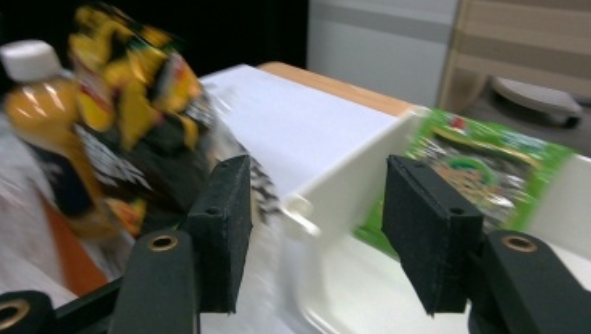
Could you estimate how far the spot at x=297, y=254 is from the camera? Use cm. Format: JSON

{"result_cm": 22.7}

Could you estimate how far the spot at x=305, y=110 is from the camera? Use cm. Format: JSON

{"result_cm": 50.5}

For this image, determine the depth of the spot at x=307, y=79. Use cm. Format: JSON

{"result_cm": 62.9}

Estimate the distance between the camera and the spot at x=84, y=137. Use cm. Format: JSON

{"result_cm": 23.1}

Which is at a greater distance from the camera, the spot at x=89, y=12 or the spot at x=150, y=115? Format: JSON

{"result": "spot at x=89, y=12"}

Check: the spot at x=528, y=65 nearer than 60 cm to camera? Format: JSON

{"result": false}

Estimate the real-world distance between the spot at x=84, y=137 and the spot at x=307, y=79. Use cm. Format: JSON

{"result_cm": 45.2}

